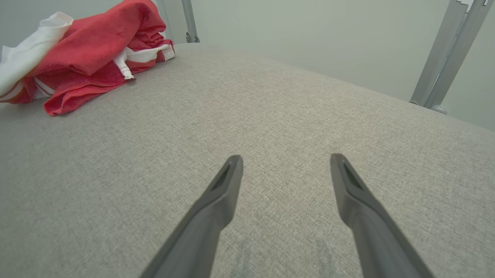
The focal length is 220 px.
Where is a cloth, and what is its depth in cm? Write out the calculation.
Position in the image: (112, 46)
Edges: (60, 27), (96, 96)
Size in pixels = √((96 − 60)² + (96 − 27)²) = 78 px
Actual size ≈ 9.9 cm
Distance = focal length × actual size ÷ size in pixels = 220 × 9.9 ÷ 78 = 27.9 cm
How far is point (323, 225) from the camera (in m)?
0.152
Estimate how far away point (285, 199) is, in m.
0.169
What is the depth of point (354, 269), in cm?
13.1
